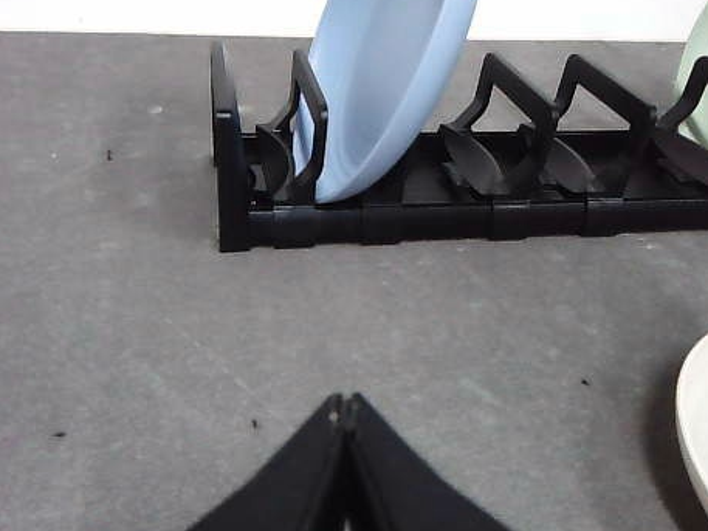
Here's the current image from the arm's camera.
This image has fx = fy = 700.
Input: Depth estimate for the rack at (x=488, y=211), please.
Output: 40.0 centimeters.
